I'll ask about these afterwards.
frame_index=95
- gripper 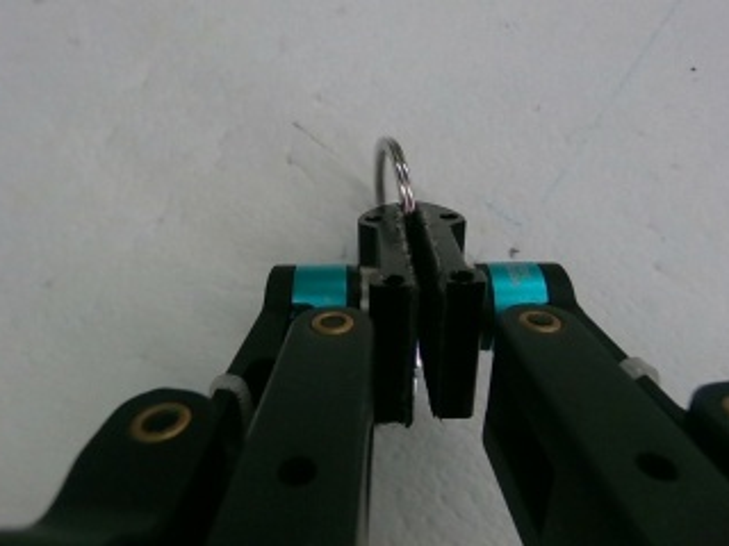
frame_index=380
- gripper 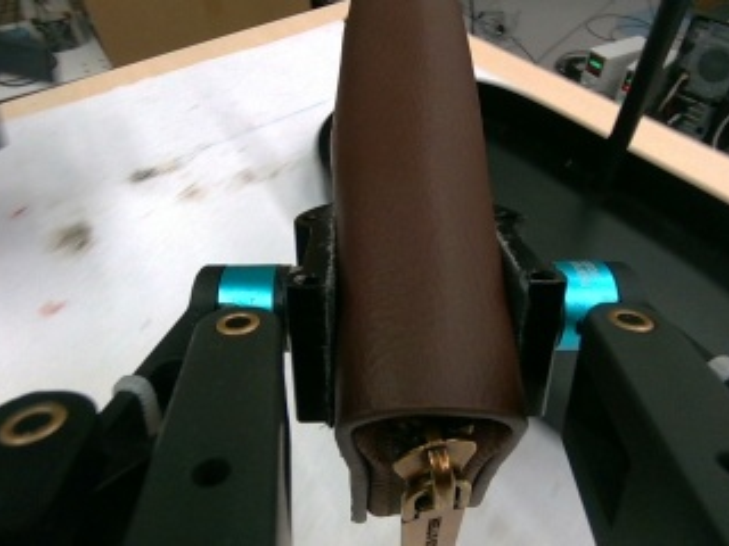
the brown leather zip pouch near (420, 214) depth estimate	3.7 in.
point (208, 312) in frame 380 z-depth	3.4 in.
